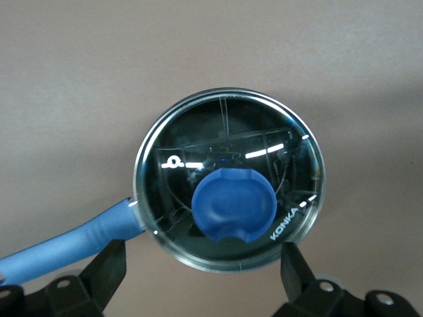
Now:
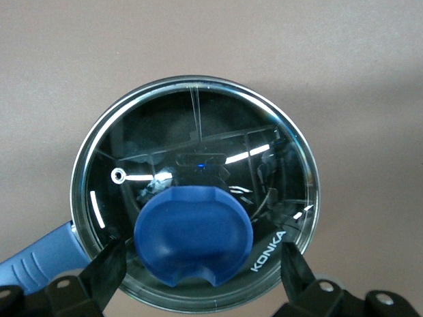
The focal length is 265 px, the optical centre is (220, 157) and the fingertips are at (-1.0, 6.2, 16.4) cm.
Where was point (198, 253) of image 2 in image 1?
[236, 217]
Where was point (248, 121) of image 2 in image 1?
[266, 123]
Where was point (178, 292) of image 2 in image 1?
[212, 256]
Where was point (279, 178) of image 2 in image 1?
[290, 172]
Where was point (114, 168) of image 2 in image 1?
[171, 156]
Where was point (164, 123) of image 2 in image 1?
[197, 123]
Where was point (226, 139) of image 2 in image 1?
[248, 138]
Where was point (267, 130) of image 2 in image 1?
[282, 131]
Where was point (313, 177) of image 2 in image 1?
[320, 171]
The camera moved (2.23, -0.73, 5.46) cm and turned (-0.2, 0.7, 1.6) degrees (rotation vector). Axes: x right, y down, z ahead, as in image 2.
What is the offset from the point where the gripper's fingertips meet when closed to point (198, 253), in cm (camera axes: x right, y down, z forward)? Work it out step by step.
Same point in image 1: (236, 217)
Lens distortion: small
Without the rotation = (236, 217) rotated by (0.2, -0.7, -1.6) degrees = (234, 216)
Shift in y = 216 − 253 = -37 px
Pixels from centre = 216 − 157 = 59 px
Depth = (focal length × move down − pixels from centre × move ahead) ÷ shift = (265 × (-0.73) − 59 × 5.46) ÷ (-37) = (-193.45 − 322.14) ÷ (-37) = -515.59 ÷ (-37) = 13.9 cm
Right of the camera = (x − centre x) × depth ÷ focal length = (198 − 220) × 13.9 ÷ 265 = -1.2 cm
Down from the camera = (y − centre y) × depth ÷ focal length = (253 − 157) × 13.9 ÷ 265 = 5.0 cm
From the fingertips = (right, down, depth) − fingertips = (-1.2, 5.0, 13.9) − (-1.0, 6.2, 16.4) = (-0.2, -1.2, -2.5) cm
Is that point where the fingertips would close? maybe
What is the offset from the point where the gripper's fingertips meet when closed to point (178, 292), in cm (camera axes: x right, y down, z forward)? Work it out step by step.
Same point in image 1: (212, 256)
Lens distortion: small
Without the rotation = (212, 256) rotated by (0.2, -0.7, -1.6) degrees = (212, 255)
Shift in y = 255 − 292 = -37 px
Pixels from centre = 255 − 157 = 98 px
Depth = (focal length × move down − pixels from centre × move ahead) ÷ shift = (265 × (-0.73) − 98 × 5.46) ÷ (-37) = (-193.45 − 535.08) ÷ (-37) = -728.53 ÷ (-37) = 19.7 cm
Right of the camera ≈ -3.2 cm
Down from the camera ≈ 10.2 cm
From the fingertips = (right, down, depth) − fingertips = (-3.2, 10.2, 19.7) − (-1.0, 6.2, 16.4) = (-2.2, 4.0, 3.3) cm
Is that point where the fingertips would close? no
